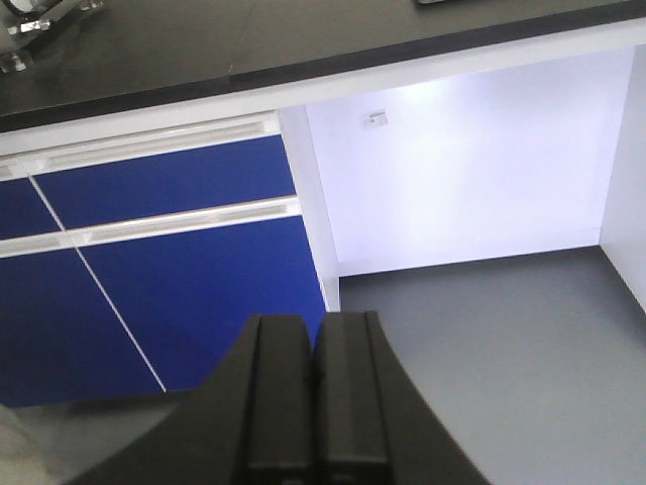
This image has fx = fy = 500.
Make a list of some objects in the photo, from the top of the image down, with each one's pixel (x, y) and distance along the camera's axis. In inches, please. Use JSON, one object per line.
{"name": "white electrical outlet", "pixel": [378, 118], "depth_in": 42.5}
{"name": "blue drawer cabinet", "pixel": [231, 173], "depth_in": 30.2}
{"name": "blue drawer cabinet", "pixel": [22, 212], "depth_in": 32.3}
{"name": "blue drawer cabinet", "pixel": [187, 297], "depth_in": 36.9}
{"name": "blue drawer cabinet", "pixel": [61, 340], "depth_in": 40.1}

